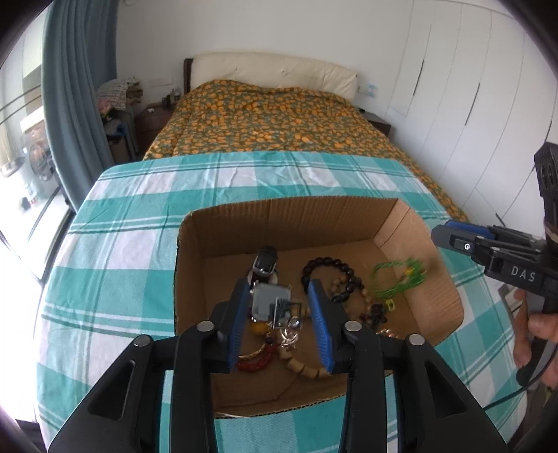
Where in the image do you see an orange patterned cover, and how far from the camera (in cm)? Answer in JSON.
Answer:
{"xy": [264, 118], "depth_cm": 145.5}

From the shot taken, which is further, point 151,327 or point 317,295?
point 151,327

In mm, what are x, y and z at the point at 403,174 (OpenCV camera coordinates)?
(370, -167, 538)

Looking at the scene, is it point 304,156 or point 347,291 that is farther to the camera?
point 304,156

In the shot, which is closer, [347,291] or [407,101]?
[347,291]

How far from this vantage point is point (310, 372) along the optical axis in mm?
187

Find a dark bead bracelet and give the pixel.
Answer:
(327, 275)

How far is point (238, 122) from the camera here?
1.367m

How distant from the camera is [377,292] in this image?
0.856ft

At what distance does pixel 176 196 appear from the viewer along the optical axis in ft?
1.199

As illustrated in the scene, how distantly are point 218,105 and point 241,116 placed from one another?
0.822 ft

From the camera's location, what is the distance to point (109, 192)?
0.357 metres

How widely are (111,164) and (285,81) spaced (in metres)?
1.703

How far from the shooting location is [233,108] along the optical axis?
1.486 meters

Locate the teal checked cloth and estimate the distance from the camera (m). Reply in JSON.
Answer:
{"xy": [139, 227], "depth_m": 0.306}

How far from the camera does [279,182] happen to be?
41.8cm

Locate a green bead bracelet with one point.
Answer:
(398, 278)

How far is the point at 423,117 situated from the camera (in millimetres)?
1677

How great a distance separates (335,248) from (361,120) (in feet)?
6.200

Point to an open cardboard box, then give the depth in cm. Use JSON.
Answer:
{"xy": [418, 244], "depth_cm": 25.2}

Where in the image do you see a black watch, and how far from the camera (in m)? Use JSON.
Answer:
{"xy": [264, 262], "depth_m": 0.207}

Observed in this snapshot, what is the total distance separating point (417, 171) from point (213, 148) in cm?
130.9

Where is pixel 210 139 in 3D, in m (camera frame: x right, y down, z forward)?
(-0.394, -0.539, 1.153)
